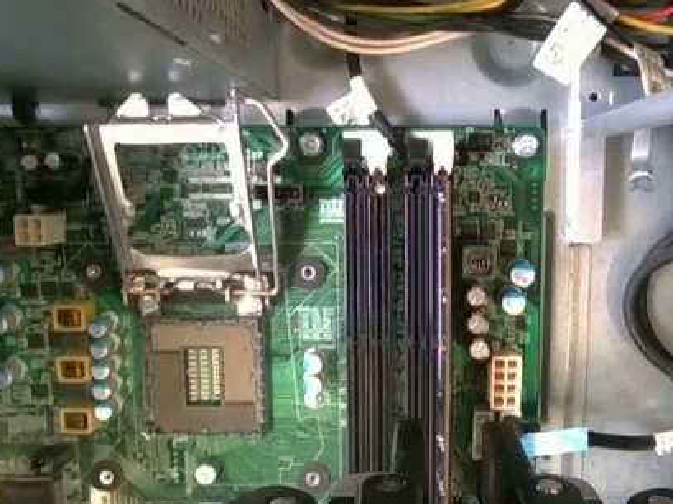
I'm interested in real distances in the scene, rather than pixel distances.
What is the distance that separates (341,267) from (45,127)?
110mm

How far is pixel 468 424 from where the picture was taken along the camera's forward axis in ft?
0.73

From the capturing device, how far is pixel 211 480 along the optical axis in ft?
0.77

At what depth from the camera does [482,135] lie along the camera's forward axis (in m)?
0.21

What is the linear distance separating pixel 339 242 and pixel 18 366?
122 mm

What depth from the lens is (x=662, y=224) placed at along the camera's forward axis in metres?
0.23

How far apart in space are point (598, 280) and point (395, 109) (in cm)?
9.6

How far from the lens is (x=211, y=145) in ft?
0.74

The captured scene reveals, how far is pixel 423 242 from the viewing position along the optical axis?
8.47 inches

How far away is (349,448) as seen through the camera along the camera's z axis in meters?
0.23

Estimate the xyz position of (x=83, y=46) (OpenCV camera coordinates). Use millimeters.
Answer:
(-51, -42, 140)

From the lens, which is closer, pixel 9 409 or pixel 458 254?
pixel 458 254

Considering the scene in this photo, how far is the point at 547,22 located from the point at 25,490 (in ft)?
0.80

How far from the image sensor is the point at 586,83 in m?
0.21

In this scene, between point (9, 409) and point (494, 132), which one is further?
point (9, 409)

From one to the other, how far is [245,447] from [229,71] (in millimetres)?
133

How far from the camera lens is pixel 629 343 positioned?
0.760ft

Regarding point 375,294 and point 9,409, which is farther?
point 9,409

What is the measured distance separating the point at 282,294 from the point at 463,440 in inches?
3.21

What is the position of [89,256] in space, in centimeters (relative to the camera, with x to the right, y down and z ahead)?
(-8.4, 0.2, 23.5)

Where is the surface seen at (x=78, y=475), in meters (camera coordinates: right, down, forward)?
(-0.093, 0.081, 0.245)
